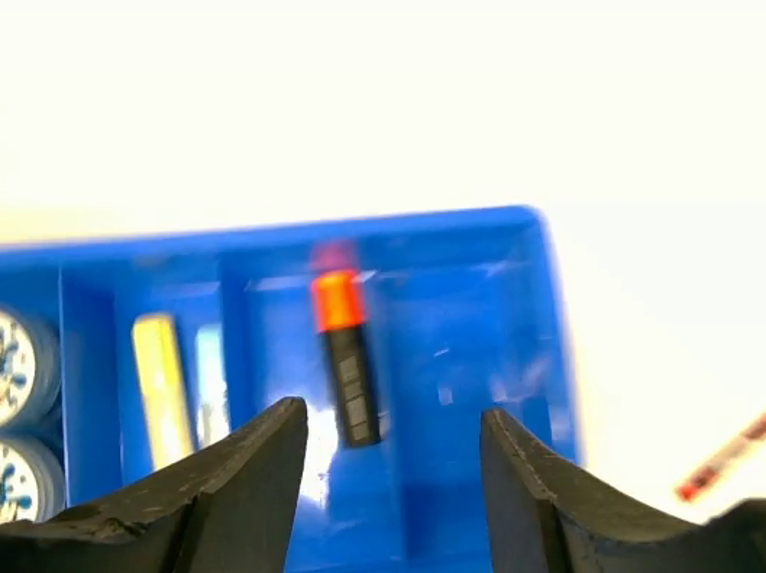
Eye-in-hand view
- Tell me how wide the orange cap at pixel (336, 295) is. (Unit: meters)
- 0.027 m
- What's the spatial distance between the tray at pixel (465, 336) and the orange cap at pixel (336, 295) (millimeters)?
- 85 mm
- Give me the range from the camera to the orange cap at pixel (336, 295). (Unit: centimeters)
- 34.5 cm
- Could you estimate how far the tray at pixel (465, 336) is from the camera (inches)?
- 14.3 in
